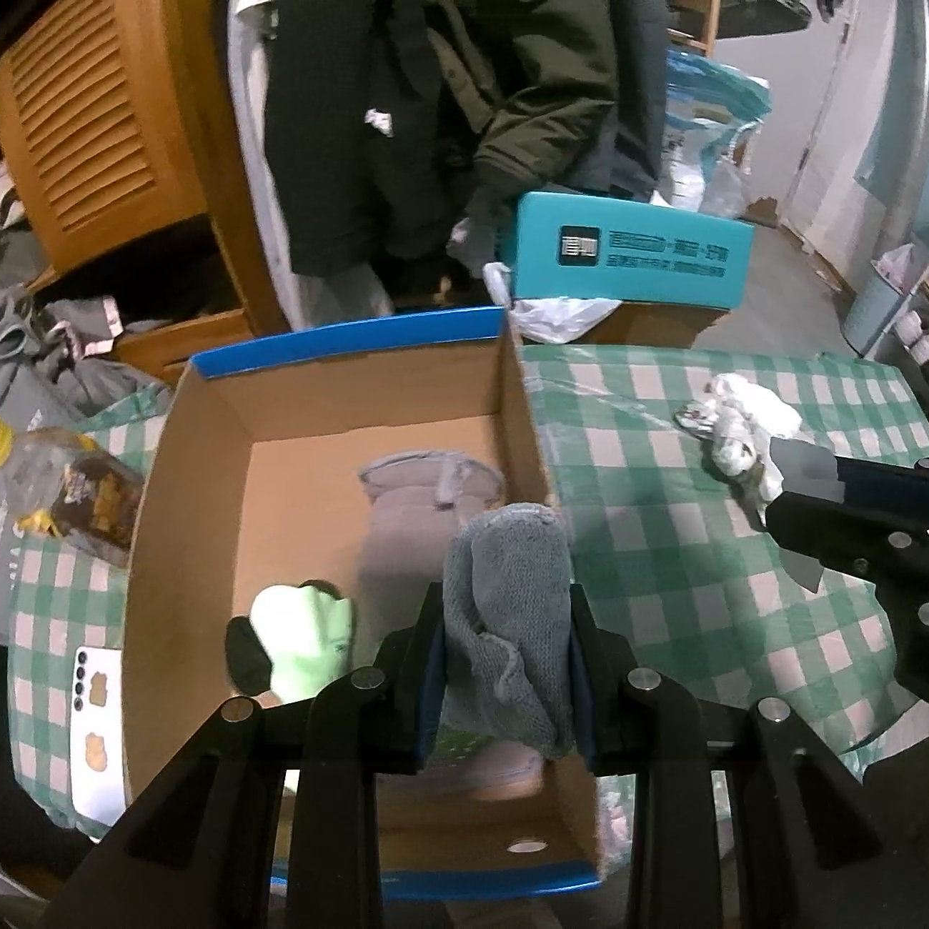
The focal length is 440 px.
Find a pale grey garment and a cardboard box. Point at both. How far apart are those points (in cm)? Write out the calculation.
Pale grey garment: at (510, 562), depth ≈ 10.2 cm
Cardboard box: at (569, 246), depth ≈ 46.3 cm
Offset across the image ≈ 30.8 cm
Depth offset = 46.3 - 10.2 = 36.1 cm
Total distance = √(offset across the image² + depth offset²) = √(30.8² + 36.1²) = 47.5 cm
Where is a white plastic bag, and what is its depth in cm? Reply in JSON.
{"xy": [554, 321], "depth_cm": 51.0}
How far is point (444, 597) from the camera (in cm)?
10.5
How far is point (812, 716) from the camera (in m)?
0.237
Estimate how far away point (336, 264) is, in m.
0.468
